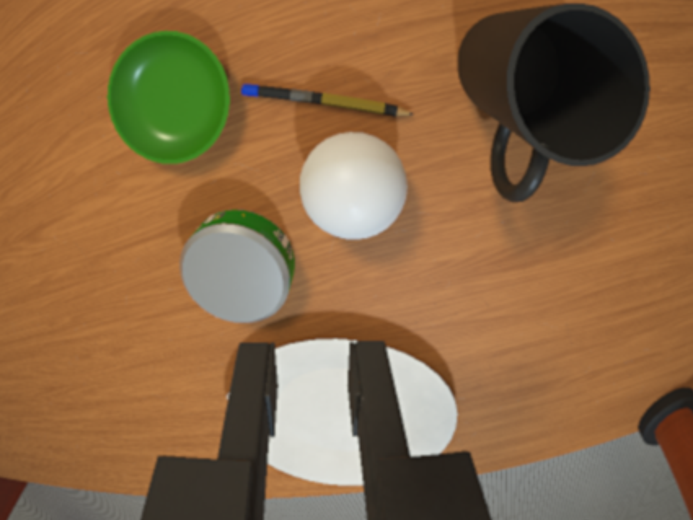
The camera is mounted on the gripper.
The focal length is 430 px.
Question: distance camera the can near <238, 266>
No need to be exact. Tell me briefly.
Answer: It's 12 inches away.

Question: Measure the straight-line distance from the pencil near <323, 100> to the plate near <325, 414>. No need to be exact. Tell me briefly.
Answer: Somewhere around 12 inches.

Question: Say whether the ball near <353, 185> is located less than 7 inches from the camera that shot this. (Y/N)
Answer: N

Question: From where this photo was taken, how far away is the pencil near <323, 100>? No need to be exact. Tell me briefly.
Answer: The depth is 10 inches.

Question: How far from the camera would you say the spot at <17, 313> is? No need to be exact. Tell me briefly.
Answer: Approximately 15 inches.

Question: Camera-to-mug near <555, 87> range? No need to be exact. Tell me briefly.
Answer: Roughly 10 inches.

